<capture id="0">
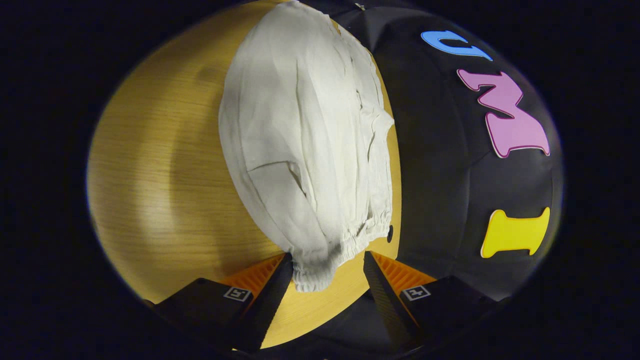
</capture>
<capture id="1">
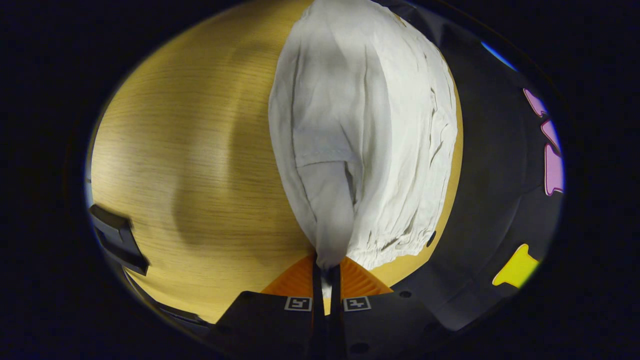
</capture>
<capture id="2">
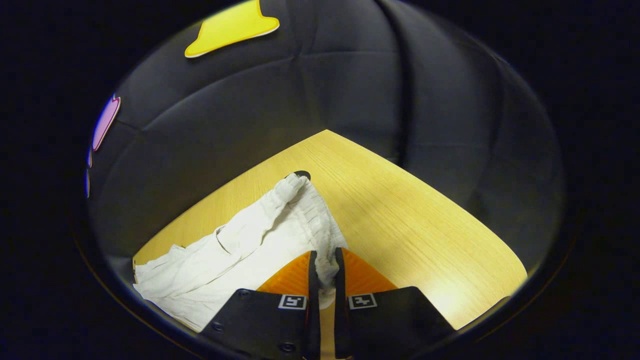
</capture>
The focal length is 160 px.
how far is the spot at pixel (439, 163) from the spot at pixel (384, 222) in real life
about 312 mm

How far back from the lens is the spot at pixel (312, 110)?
about 281 mm

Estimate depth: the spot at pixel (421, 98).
about 267 mm

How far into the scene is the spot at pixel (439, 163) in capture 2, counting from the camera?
about 342 mm

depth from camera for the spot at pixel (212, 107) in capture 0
about 94 mm

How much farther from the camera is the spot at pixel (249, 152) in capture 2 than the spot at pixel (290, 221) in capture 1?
173 mm

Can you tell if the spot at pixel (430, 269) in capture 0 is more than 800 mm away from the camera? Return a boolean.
false

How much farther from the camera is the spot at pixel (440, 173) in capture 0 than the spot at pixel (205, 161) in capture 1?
310 mm

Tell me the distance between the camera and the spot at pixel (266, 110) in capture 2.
about 235 mm

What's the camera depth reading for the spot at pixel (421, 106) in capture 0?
about 411 mm

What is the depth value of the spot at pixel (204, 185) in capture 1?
about 81 mm

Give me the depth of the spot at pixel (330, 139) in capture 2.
about 324 mm

